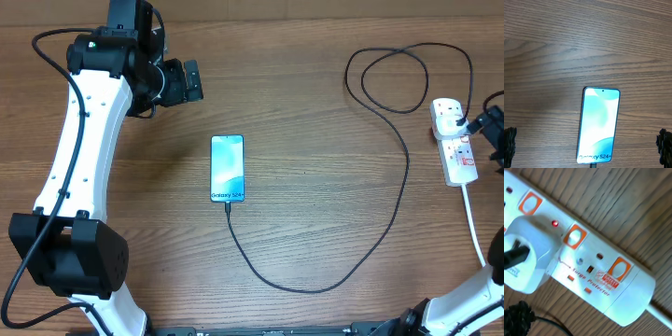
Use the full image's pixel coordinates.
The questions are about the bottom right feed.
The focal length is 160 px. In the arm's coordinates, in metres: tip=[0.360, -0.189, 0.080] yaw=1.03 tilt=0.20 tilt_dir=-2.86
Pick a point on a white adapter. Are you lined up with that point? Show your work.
White adapter: at (528, 259)
Spot straight below the gripper: (617, 270)
Error right in the picture ≈ -0.073 m
Error up in the picture ≈ 0.018 m
Picture right, in the arm's axes = (cos(yaw), sin(yaw)) = (cos(1.03), sin(1.03)) = (0.515, 0.857)
Picture up, in the arm's axes = (-sin(yaw), cos(yaw)) = (-0.857, 0.515)
Move = error right * picture right + error up * picture up = -0.073 * (0.515, 0.857) + 0.018 * (-0.857, 0.515) = (-0.053, -0.053) m
New position = tip + move = (0.360, -0.189) + (-0.053, -0.053) = (0.307, -0.242) m
Distance to move = sqrt((-0.053)^2 + (-0.053)^2) = 0.075 m
Lined up (within 0.02 m)? 0.075 >= 0.02, so no
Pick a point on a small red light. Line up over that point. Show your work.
Small red light: at (556, 223)
Spot straight below the gripper: (617, 270)
Error right in the picture ≈ -0.062 m
Error up in the picture ≈ 0.045 m
Picture right, in the arm's axes = (cos(yaw), sin(yaw)) = (cos(1.03), sin(1.03)) = (0.515, 0.857)
Picture up, in the arm's axes = (-sin(yaw), cos(yaw)) = (-0.857, 0.515)
Move = error right * picture right + error up * picture up = -0.062 * (0.515, 0.857) + 0.045 * (-0.857, 0.515) = (-0.070, -0.030) m
New position = tip + move = (0.360, -0.189) + (-0.070, -0.030) = (0.290, -0.219) m
Distance to move = sqrt((-0.070)^2 + (-0.030)^2) = 0.076 m
Lined up already (within 0.02 m)? 0.076 >= 0.02, so no
